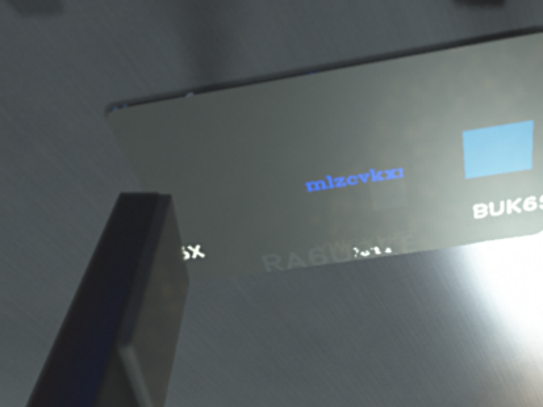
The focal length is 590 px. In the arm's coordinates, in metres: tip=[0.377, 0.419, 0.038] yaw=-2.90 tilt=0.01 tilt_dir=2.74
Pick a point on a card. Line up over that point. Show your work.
Card: pixel (354, 158)
Spot straight below the gripper: (364, 133)
Offset right in the picture: about -0.002 m
Offset up in the picture: about -0.007 m
Picture right, in the arm's axes = (cos(yaw), sin(yaw)) = (cos(-2.90), sin(-2.90)) = (-0.971, -0.239)
Picture up, in the arm's axes = (-sin(yaw), cos(yaw)) = (0.239, -0.971)
Move = offset right * picture right + offset up * picture up = -0.002 * (-0.971, -0.239) + (-0.007) * (0.239, -0.971) = (0.000, 0.007) m
Goal = tip + move = (0.377, 0.419) + (0.000, 0.007) = (0.377, 0.426) m
Distance to move = sqrt(0.000^2 + 0.007^2) = 0.007 m
Already lined up (within 0.02 m)? 0.007 < 0.02, so yes
